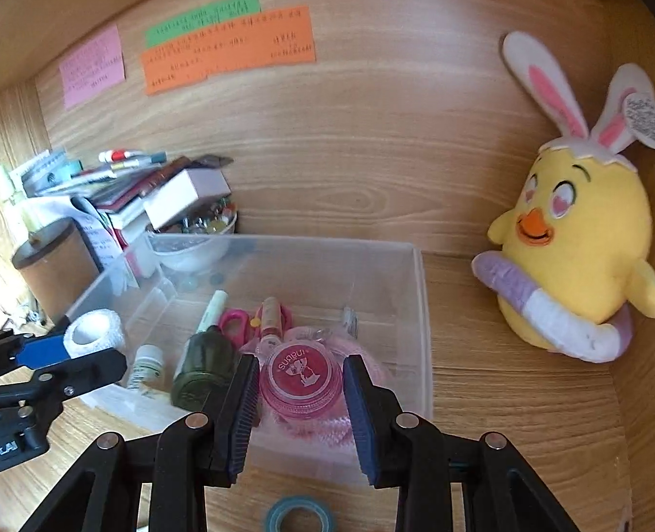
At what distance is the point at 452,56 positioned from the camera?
0.211 meters

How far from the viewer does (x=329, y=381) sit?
0.365 feet

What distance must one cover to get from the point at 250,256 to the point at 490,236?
248 mm

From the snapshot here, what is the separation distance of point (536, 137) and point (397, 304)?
0.229 m

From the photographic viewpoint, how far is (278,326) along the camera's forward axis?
0.674ft

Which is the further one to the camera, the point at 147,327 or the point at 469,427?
the point at 147,327

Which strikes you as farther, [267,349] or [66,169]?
[66,169]

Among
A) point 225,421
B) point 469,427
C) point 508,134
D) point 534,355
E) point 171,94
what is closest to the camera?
point 225,421

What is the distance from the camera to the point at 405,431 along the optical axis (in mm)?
70

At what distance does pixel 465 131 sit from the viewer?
25.3 centimetres

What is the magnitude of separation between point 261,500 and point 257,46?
1.242 ft

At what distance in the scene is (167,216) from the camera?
282 mm

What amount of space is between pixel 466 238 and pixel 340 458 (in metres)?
0.287

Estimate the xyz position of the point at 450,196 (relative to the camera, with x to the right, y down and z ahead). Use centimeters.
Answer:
(13.1, -7.5, 29.7)

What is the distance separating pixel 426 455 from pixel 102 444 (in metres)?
0.086

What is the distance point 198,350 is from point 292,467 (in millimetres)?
89

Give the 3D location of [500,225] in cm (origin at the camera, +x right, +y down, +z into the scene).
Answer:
(18.5, -4.6, 27.9)

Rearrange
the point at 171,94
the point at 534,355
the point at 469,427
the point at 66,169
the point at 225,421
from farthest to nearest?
the point at 66,169, the point at 171,94, the point at 534,355, the point at 469,427, the point at 225,421

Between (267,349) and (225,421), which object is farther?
(267,349)

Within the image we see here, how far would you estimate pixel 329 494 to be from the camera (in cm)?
14.3

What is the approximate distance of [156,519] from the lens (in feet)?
0.117

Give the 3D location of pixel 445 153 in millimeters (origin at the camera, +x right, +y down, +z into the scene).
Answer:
(120, -114, 272)

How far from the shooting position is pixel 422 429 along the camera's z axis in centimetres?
7.1
